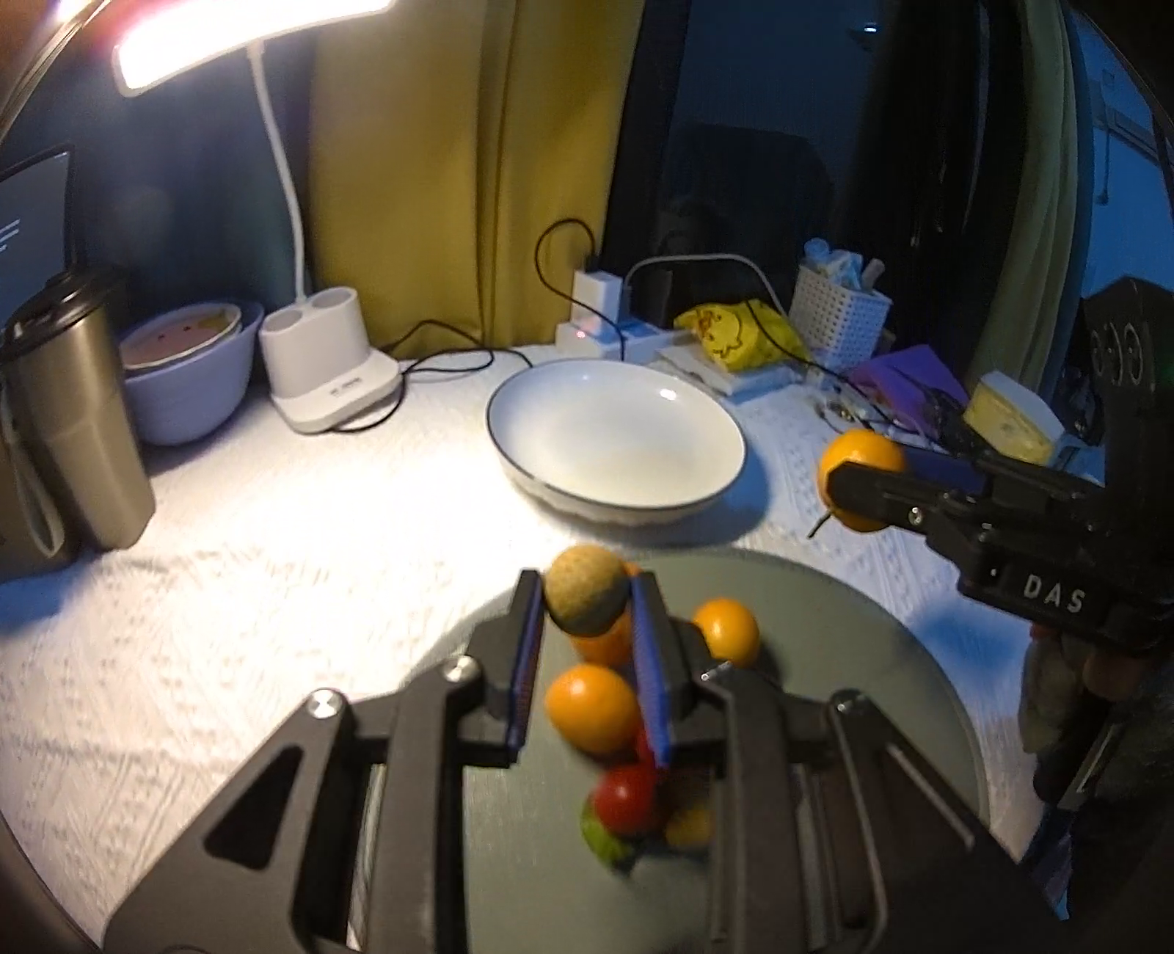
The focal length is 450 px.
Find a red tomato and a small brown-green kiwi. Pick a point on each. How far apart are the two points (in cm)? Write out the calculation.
Red tomato: at (625, 793), depth ≈ 12.3 cm
Small brown-green kiwi: at (585, 584), depth ≈ 11.0 cm
Difference across the image ≈ 8.1 cm
Depth difference = 12.3 − 11.0 = 1.3 cm
Straight-line distance = √(difference across the image² + depth difference²) = √(8.1² + 1.3²) = 8.2 cm
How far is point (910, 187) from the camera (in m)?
0.65
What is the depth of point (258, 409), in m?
0.30
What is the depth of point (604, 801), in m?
0.12
